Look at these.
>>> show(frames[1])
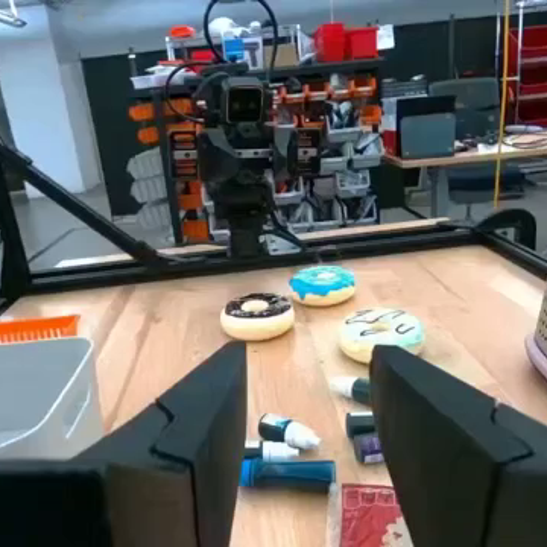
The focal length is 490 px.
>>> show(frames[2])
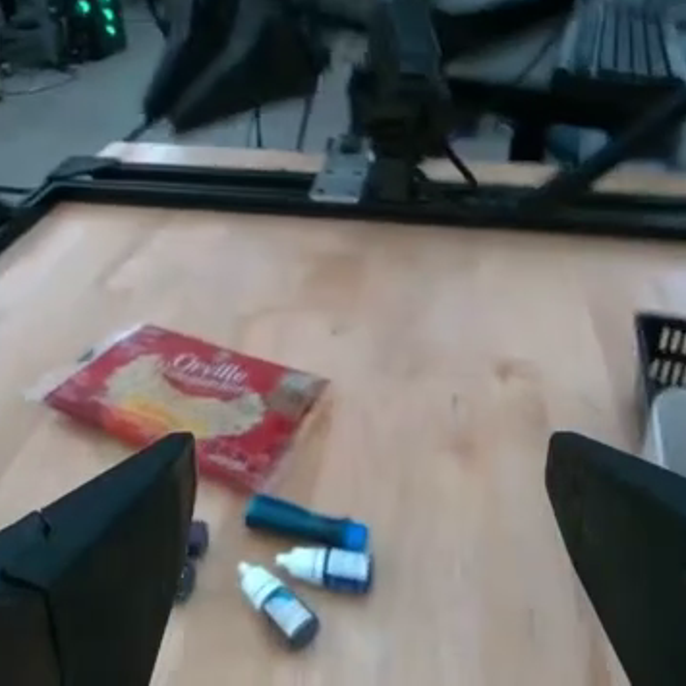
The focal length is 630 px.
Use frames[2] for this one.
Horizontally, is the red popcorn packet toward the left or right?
left

